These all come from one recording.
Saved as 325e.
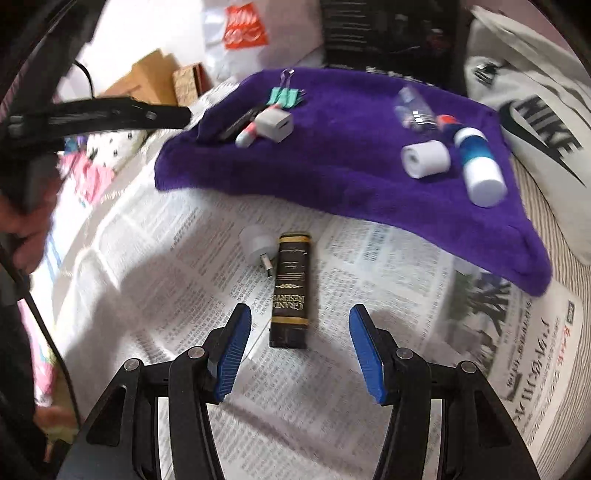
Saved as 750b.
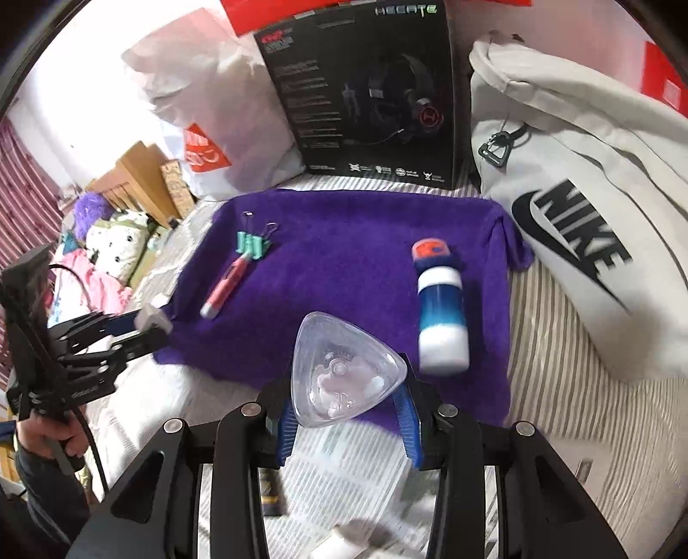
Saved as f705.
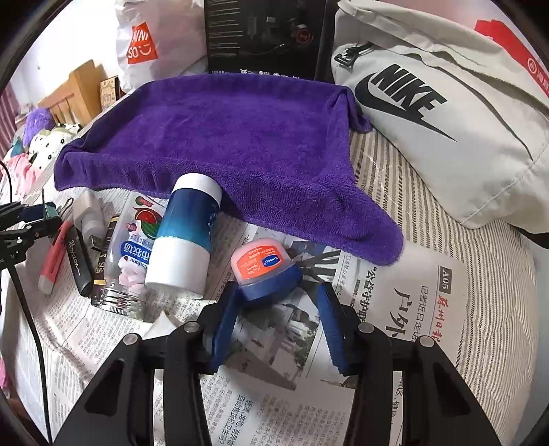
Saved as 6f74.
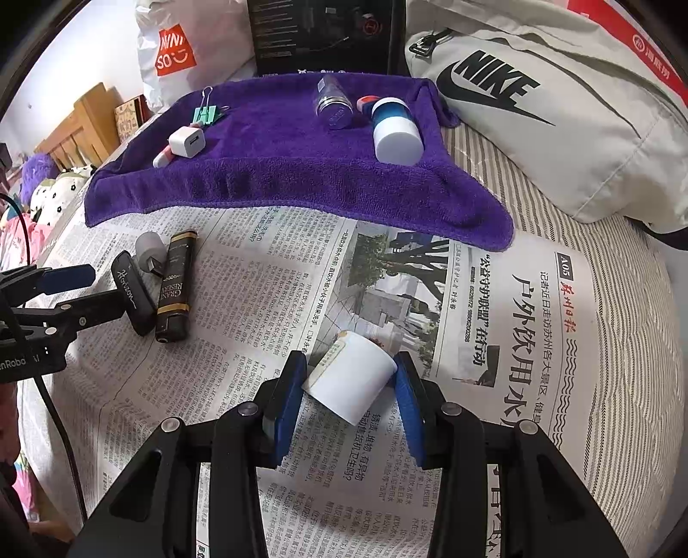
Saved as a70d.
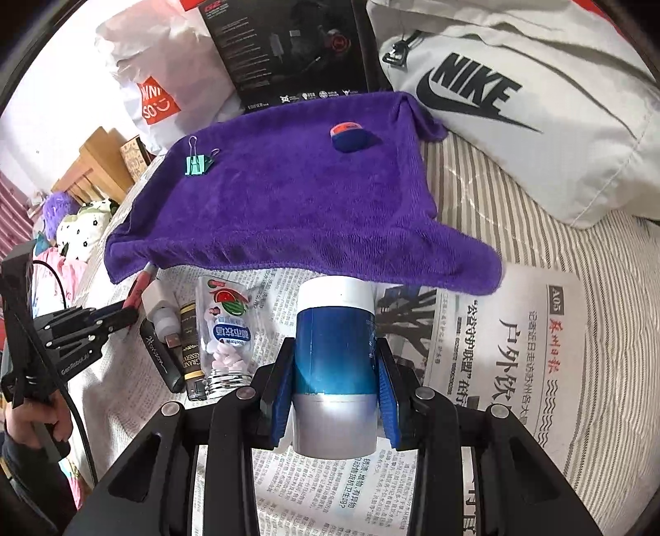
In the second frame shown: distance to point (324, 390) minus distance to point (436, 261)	-10.9 centimetres.
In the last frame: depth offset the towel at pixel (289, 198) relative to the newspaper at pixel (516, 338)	8.8 centimetres.
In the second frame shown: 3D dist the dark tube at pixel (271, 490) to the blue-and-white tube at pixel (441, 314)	18.7 centimetres.
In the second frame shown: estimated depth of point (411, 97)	20.3 centimetres.
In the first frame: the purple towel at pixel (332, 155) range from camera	19.1 centimetres.
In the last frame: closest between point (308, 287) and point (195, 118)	Point (308, 287).
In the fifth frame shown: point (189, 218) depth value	23.4 centimetres.
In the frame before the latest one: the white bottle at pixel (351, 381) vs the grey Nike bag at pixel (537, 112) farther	The grey Nike bag.
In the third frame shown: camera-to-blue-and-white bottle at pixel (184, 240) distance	10.3 centimetres.
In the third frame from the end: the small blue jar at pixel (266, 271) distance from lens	10.7 centimetres.
